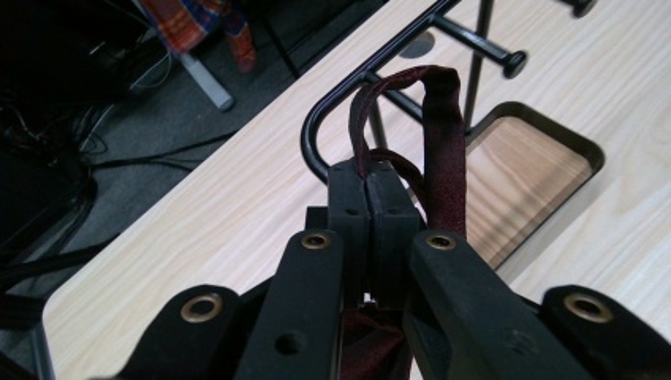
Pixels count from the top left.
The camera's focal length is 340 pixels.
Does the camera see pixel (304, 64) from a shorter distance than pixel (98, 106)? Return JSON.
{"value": true}
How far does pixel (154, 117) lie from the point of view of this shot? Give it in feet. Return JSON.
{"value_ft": 4.9}
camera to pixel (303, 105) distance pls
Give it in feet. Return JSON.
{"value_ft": 1.4}
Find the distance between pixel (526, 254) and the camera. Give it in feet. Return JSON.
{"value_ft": 0.9}
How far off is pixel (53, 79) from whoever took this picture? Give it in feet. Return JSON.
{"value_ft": 4.7}
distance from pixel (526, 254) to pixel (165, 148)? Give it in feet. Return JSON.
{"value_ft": 4.6}
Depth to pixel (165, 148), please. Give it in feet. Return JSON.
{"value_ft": 4.5}
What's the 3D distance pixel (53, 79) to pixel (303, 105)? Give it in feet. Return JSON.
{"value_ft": 5.1}
